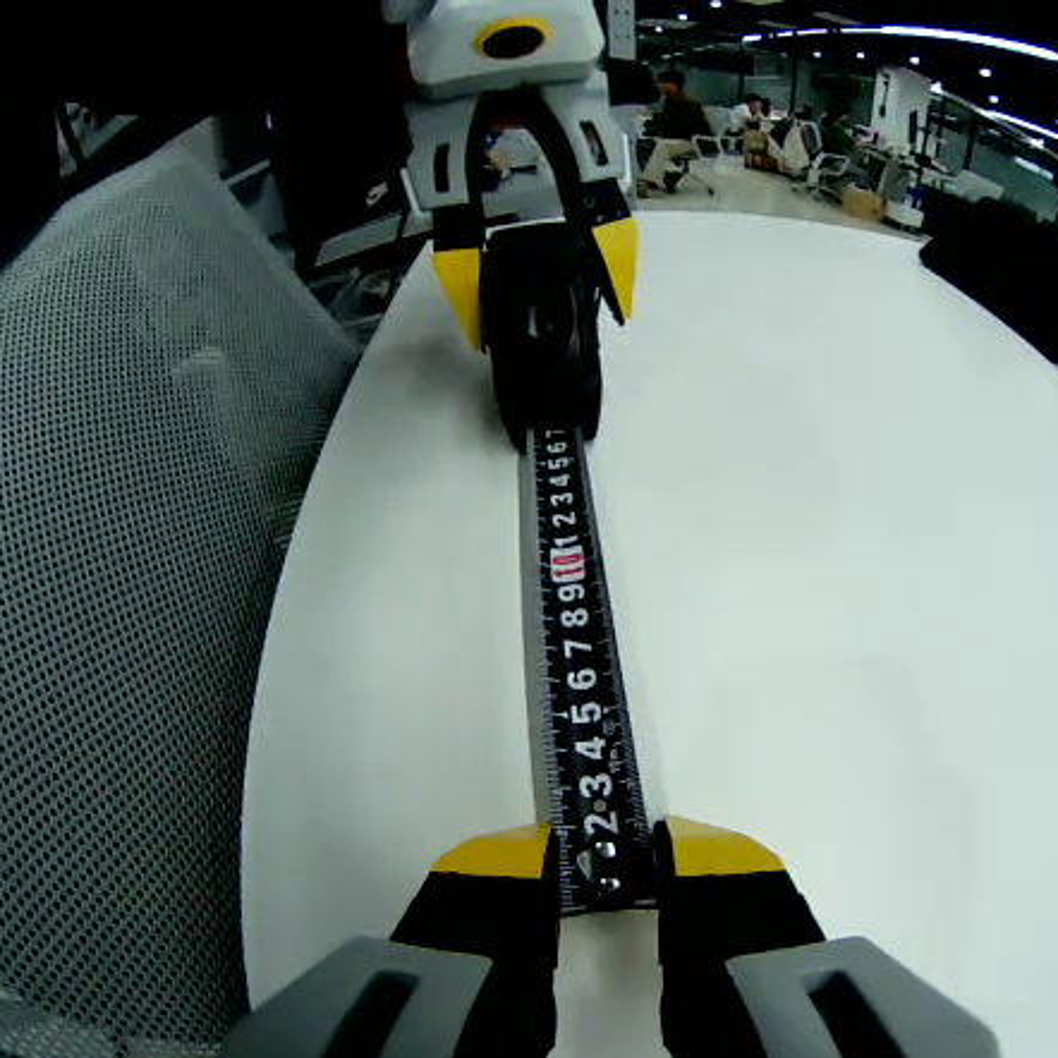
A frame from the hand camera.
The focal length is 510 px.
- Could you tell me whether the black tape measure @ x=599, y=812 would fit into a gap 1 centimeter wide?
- No.
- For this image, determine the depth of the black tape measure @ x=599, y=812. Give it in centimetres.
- Around 11.8 centimeters.
